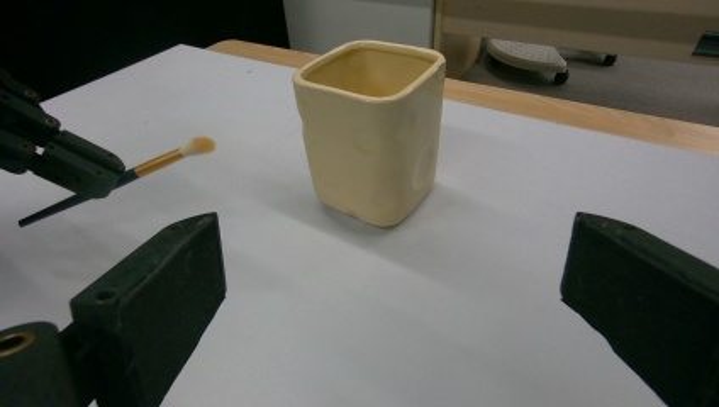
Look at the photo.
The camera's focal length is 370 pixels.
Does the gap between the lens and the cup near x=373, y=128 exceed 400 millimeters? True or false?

False.

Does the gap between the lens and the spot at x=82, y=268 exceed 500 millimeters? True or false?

False.

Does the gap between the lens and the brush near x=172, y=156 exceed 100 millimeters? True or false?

True.

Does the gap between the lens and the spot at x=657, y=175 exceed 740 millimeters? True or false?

False.

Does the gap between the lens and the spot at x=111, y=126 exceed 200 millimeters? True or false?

True.

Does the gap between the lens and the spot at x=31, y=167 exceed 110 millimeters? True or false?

True.

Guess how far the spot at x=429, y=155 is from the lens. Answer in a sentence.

The range from the camera to the spot at x=429, y=155 is 267 millimeters.

